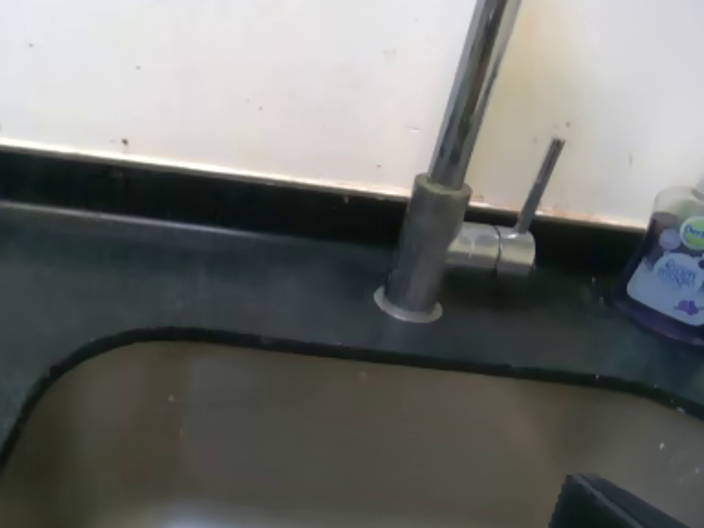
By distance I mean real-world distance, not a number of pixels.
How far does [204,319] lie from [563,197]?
0.310 meters

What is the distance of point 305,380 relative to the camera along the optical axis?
0.376 meters

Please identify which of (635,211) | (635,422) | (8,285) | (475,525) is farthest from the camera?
(635,211)

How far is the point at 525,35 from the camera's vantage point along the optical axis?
448mm

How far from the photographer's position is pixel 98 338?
327 millimetres

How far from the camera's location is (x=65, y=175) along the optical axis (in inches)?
17.03

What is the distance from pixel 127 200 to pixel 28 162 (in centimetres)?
7.9

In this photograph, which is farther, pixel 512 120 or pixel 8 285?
pixel 512 120

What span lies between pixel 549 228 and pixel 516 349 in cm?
13.9

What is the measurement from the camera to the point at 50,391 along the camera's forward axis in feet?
0.954

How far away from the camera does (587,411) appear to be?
0.414m

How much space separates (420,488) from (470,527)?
2.13 inches

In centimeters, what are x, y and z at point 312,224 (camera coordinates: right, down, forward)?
(-3.2, -3.1, 47.5)

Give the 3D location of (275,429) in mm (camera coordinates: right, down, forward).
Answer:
(-51, 109, 390)

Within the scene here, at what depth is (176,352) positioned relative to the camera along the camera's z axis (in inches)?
13.91

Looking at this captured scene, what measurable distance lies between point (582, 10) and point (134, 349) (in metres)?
0.378

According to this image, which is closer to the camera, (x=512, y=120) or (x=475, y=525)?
(x=475, y=525)

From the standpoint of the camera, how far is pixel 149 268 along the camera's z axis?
0.400 metres

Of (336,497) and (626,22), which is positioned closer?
(336,497)

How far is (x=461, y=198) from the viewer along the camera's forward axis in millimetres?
380

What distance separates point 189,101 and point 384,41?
14.5 cm

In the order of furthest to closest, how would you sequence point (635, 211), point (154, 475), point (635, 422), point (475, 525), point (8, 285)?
point (635, 211), point (475, 525), point (635, 422), point (154, 475), point (8, 285)

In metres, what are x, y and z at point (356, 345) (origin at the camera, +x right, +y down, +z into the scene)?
(0.002, 0.050, 0.374)
